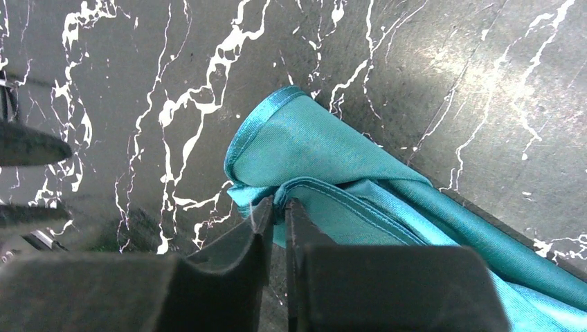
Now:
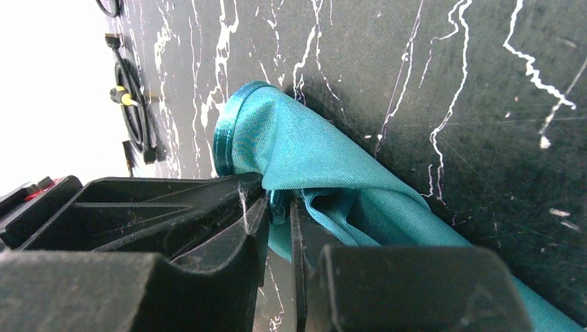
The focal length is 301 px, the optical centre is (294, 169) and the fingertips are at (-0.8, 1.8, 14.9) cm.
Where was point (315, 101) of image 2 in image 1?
[354, 117]
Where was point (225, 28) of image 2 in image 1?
[239, 32]
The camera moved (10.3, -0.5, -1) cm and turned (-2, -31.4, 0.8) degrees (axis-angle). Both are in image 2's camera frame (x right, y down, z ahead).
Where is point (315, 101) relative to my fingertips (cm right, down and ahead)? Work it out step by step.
In image 1: (354, 117)
Lens distortion: small
Corrected for the turn = (354, 117) rotated by (2, 31.4, -0.8) degrees = (572, 84)
Parallax in x = 572 - 315 = 257 px
Pixels from centre = 572 - 294 = 278 px
Depth = (focal length · move right - pixels from centre · move ahead) / parallax = (301 · 10.3 - 278 · (-1)) / 257 = (3100.3 - (-278)) / 257 = 3378.3 / 257 = 13.1 cm
Right of the camera = (x - centre x) · depth / focal length = (315 - 294) · 13.1 / 301 = 0.9 cm
Down from the camera = (y - centre y) · depth / focal length = (101 - 169) · 13.1 / 301 = -3.0 cm
Offset = (right, down, depth) - fingertips = (0.9, -3.0, 13.1) - (-0.8, 1.8, 14.9) = (1.7, -4.8, -1.8) cm
Between the fingers? no
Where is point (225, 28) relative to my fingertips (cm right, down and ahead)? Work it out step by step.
In image 1: (239, 32)
Lens distortion: small
Corrected for the turn = (239, 32) rotated by (2, 31.4, -0.8) degrees = (408, 11)
Parallax in x = 408 - 225 = 183 px
Pixels from centre = 408 - 294 = 114 px
Depth = (focal length · move right - pixels from centre · move ahead) / parallax = (301 · 10.3 - 114 · (-1)) / 183 = (3100.3 - (-114)) / 183 = 3214.3 / 183 = 17.6 cm
Right of the camera = (x - centre x) · depth / focal length = (225 - 294) · 17.6 / 301 = -4.0 cm
Down from the camera = (y - centre y) · depth / focal length = (28 - 169) · 17.6 / 301 = -8.2 cm
Offset = (right, down, depth) - fingertips = (-4.0, -8.2, 17.6) - (-0.8, 1.8, 14.9) = (-3.2, -10.0, 2.7) cm
Between the fingers? no
